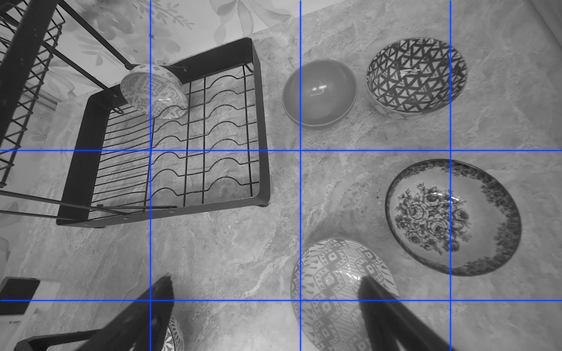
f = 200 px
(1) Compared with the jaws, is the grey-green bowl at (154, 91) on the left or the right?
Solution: left
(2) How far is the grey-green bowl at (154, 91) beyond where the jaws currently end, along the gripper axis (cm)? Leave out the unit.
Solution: 37
